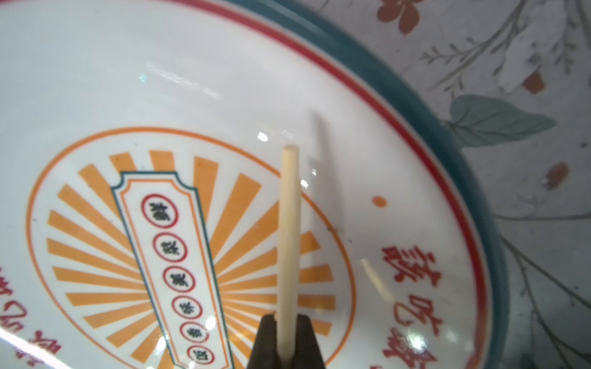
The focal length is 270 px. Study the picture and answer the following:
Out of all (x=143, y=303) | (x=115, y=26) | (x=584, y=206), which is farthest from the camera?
(x=143, y=303)

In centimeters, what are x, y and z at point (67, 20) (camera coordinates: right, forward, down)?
(-6.4, 7.3, -4.3)

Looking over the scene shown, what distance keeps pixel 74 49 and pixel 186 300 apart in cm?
9.5

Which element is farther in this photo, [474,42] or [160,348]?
[160,348]

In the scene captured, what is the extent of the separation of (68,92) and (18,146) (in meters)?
0.032

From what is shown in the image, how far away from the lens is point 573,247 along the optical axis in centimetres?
9.8

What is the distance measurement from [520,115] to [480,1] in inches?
1.46

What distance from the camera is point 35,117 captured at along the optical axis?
0.087 metres

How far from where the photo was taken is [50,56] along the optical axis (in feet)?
0.255

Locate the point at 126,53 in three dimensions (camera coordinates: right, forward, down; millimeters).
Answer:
(-49, 76, -35)

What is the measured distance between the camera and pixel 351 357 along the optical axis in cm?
11.5

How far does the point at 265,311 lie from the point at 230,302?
1.5 cm

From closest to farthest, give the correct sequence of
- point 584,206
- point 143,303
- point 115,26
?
point 115,26 → point 584,206 → point 143,303

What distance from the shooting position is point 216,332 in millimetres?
121

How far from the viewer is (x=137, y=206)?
10.1 centimetres

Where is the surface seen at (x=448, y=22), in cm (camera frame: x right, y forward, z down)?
(5.1, 9.2, -5.1)

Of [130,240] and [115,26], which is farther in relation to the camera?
[130,240]

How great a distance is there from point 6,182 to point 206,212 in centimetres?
7.7

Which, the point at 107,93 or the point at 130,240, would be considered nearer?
the point at 107,93

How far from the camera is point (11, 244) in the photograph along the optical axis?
0.112 meters

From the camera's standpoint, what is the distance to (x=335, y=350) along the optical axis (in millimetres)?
116

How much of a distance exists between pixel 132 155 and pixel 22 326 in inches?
4.51

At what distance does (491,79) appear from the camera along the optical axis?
9.3 centimetres
